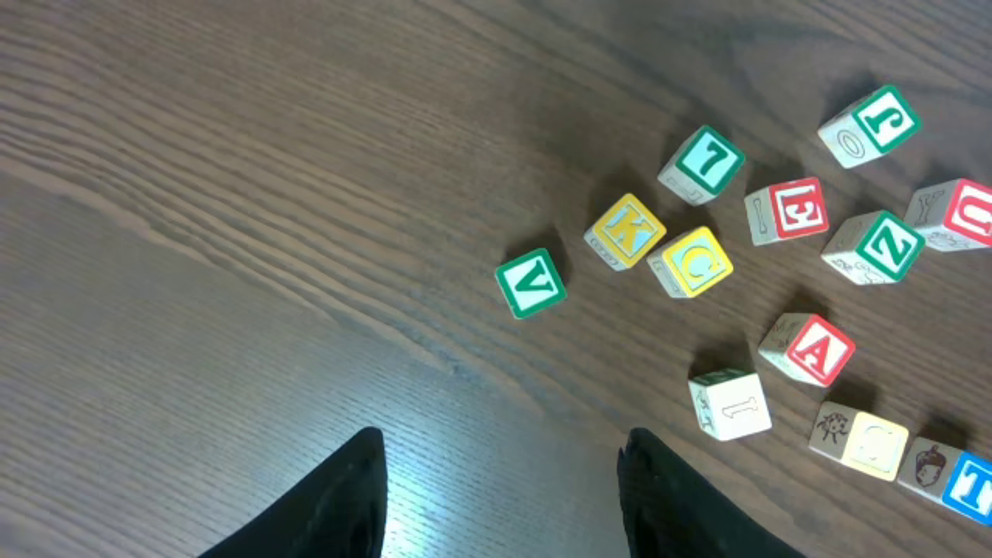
Prompt: Is the yellow-faced cube seen at x=625, y=233 less than 4 inches from the gripper's fingertips?
Response: no

Prompt: can u tell if the green-faced cube seen at x=529, y=278 is left or right of gripper
Answer in a sentence.
Response: Compared with the jaws, the green-faced cube seen at x=529, y=278 is off to the right.

Prompt: What distance along the pointing axis separates the jaws from the green-faced cube seen at x=529, y=278 (inches)? Answer in a sentence.
Response: For the fingertips to be even with the green-faced cube seen at x=529, y=278, the arm must advance 6.7 inches.

